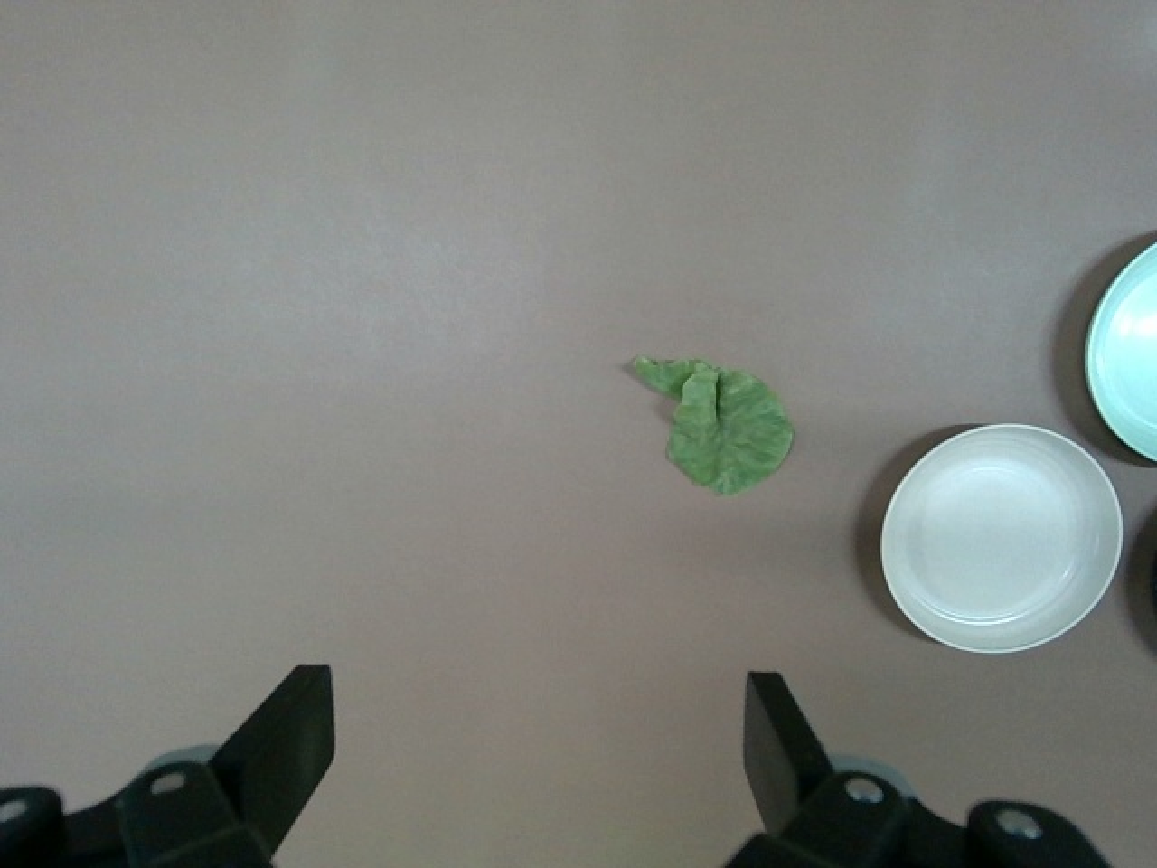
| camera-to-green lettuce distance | 59.8 cm |
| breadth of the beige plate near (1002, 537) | 20.1 cm |
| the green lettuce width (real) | 9.3 cm |
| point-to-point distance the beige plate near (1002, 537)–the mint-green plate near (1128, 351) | 18.4 cm |
